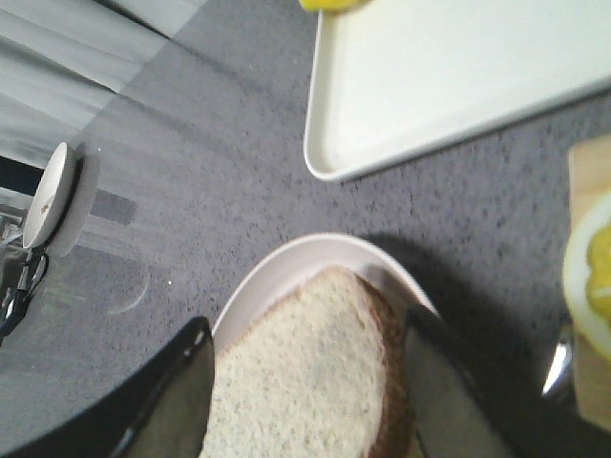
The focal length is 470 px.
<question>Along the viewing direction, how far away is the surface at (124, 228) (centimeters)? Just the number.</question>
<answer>57.1</answer>
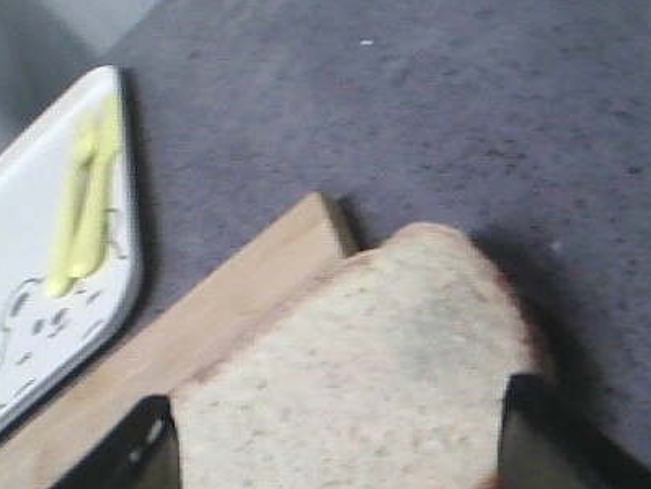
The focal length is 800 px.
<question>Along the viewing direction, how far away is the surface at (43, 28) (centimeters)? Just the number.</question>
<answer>67.6</answer>
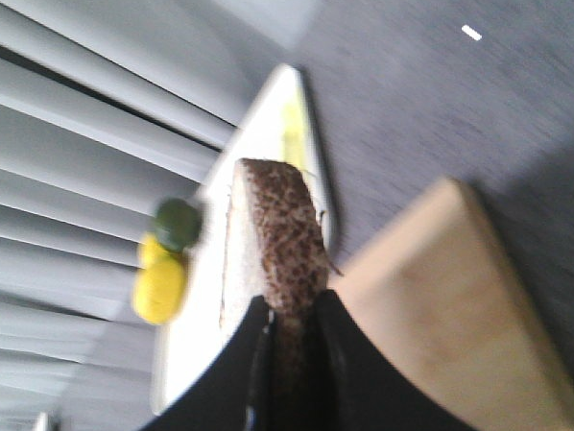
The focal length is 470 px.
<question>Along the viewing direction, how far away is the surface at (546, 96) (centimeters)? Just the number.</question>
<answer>24.1</answer>
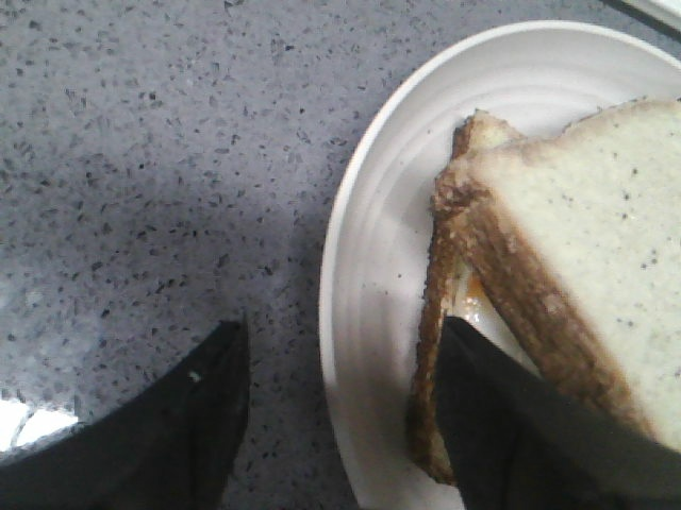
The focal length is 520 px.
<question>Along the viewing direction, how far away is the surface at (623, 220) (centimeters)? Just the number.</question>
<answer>13.6</answer>
